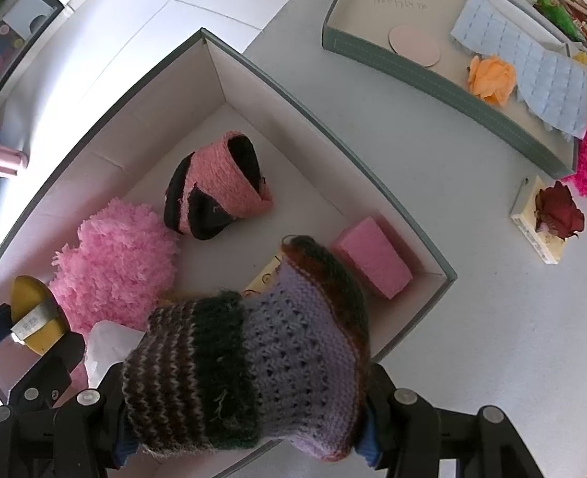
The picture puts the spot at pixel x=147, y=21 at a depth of 35 inches.
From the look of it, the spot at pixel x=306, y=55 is 11 inches from the camera.
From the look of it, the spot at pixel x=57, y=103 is 33 inches from the camera.
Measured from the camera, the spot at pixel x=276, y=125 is 8 inches away.
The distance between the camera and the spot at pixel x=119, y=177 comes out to 8 inches.
